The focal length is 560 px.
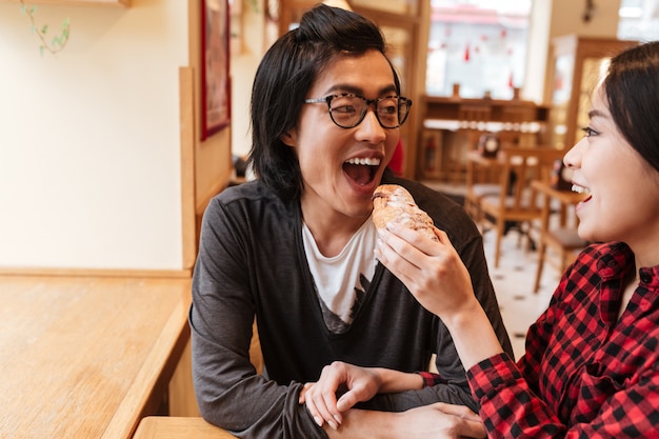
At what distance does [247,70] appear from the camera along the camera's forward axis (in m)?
5.31

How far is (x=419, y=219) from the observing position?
1057mm

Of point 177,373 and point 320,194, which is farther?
point 177,373

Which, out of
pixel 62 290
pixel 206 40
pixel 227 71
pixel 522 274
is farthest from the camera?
pixel 522 274

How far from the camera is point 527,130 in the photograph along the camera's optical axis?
8883 mm

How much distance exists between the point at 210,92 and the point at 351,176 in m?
1.23

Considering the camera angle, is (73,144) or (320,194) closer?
(320,194)

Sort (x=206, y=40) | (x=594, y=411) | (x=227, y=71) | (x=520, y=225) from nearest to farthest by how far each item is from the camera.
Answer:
(x=594, y=411) → (x=206, y=40) → (x=227, y=71) → (x=520, y=225)

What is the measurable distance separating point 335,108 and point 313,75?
0.09 metres

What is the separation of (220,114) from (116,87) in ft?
2.47

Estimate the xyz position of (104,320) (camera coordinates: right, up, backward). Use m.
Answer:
(-0.66, -0.30, -1.65)

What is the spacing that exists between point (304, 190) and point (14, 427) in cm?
79

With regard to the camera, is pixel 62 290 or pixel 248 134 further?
pixel 62 290

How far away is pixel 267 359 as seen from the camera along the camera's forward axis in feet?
4.69

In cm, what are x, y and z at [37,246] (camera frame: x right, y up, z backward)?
(-105, -10, -203)

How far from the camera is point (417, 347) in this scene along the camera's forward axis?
1332 mm

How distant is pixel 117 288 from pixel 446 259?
1352mm

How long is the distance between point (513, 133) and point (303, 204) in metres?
5.54

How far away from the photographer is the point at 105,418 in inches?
45.8

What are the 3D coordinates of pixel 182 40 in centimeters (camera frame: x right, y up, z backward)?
(-50, 61, -193)

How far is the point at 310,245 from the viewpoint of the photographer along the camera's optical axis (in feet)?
4.38

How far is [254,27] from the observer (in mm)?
5227

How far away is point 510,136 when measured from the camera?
250 inches
